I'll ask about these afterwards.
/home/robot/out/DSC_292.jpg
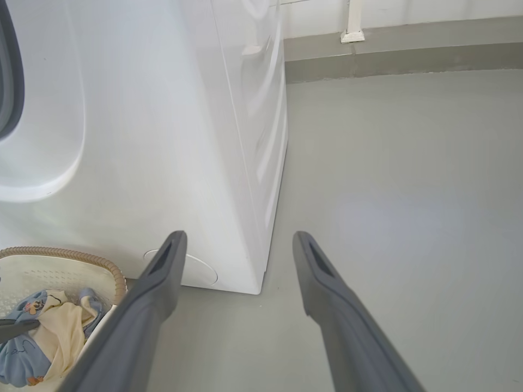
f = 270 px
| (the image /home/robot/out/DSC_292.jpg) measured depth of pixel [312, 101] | 785mm |
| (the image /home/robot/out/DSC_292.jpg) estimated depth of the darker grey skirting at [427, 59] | 812mm |
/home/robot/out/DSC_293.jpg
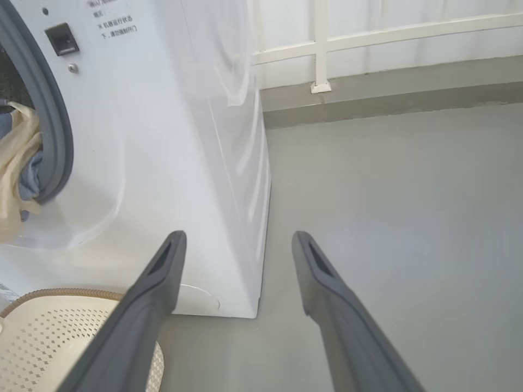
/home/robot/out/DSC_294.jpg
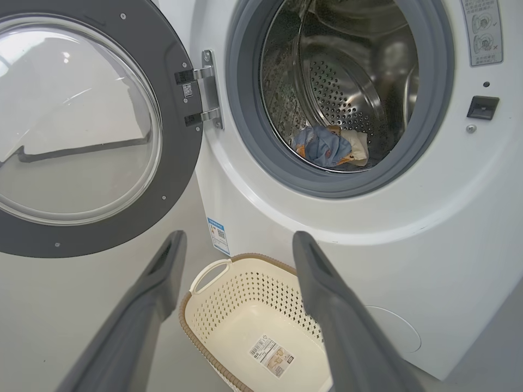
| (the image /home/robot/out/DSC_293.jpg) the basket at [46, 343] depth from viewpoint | 417mm |
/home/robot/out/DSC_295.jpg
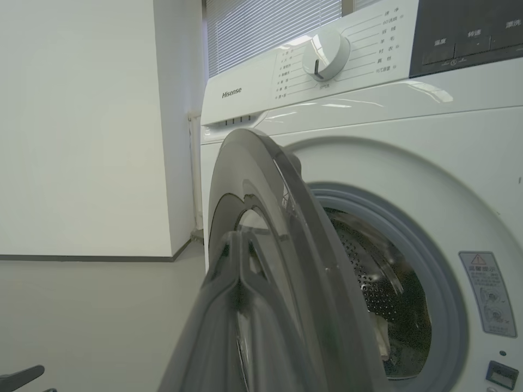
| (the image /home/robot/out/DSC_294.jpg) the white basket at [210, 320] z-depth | 531mm |
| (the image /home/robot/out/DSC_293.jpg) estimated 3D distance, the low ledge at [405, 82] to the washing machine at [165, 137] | 1017mm |
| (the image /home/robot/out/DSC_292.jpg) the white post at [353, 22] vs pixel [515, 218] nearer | pixel [515, 218] |
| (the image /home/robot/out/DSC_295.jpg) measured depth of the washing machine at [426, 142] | 256mm |
